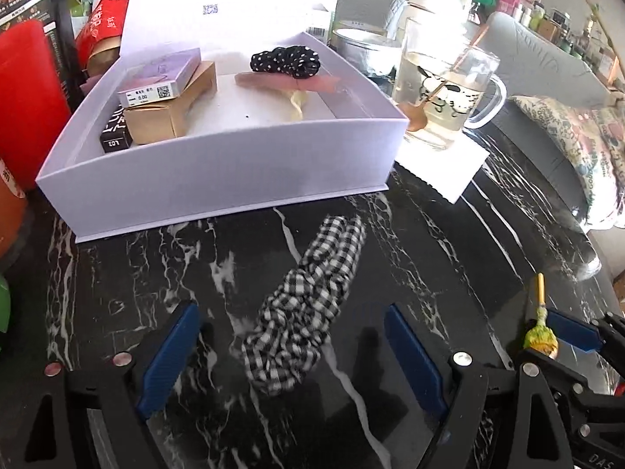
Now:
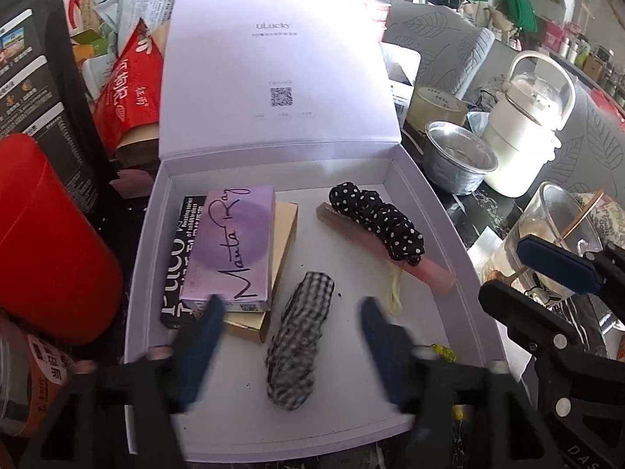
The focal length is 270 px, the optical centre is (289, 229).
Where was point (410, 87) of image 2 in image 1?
[328, 12]
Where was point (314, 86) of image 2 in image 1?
[236, 1]
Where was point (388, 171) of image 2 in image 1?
hidden
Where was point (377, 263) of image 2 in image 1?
[285, 102]
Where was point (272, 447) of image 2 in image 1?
[170, 221]
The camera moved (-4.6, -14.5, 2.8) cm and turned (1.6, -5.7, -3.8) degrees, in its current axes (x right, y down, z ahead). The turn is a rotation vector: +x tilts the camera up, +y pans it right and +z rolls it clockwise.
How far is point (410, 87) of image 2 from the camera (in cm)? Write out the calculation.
Same point in image 1: (328, 12)
Lens distortion: too large to triangulate
Depth by eye ≈ 30.6 cm
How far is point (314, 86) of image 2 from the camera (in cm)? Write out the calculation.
Same point in image 1: (236, 1)
Lens distortion: too large to triangulate
Depth by eye ≈ 22.3 cm
